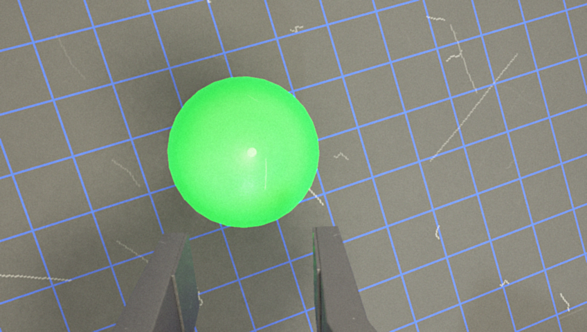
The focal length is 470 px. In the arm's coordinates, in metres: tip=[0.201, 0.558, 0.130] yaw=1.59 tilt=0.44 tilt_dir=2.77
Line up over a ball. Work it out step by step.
Ball: at (243, 151)
Where the gripper would land: (236, 226)
Gap right in the picture ≈ 0.002 m
Gap up in the picture ≈ 0.028 m
Picture right, in the arm's axes = (cos(yaw), sin(yaw)) = (cos(1.59), sin(1.59)) = (-0.019, 1.000)
Picture up, in the arm's axes = (-sin(yaw), cos(yaw)) = (-1.000, -0.019)
Move = gap right × picture right + gap up × picture up = 0.002 × (-0.019, 1.000) + 0.028 × (-1.000, -0.019) = (-0.028, 0.001) m
Target = tip + move = (0.201, 0.558) + (-0.028, 0.001) = (0.173, 0.559) m
Distance to move = √((-0.028)² + 0.001²) = 0.028 m
Lined up already (within 0.02 m)? 0.028 ≥ 0.02, so no
